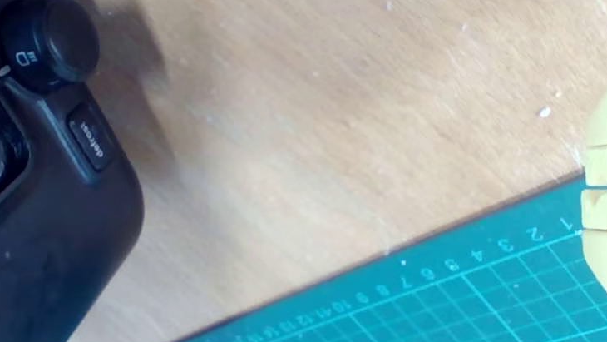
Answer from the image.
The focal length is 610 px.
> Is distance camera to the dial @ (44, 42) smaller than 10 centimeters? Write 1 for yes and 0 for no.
0
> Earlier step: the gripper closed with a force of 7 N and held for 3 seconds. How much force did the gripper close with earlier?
7 N
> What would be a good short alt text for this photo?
Black toaster and green cutting mat on wood
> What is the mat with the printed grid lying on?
A wooden tabletop
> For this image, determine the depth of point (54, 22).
The depth is 22.8 centimeters.
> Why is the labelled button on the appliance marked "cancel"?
It isn't marked "cancel"; the button reads "defrost".
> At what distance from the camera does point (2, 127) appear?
It's about 22.8 centimeters away.
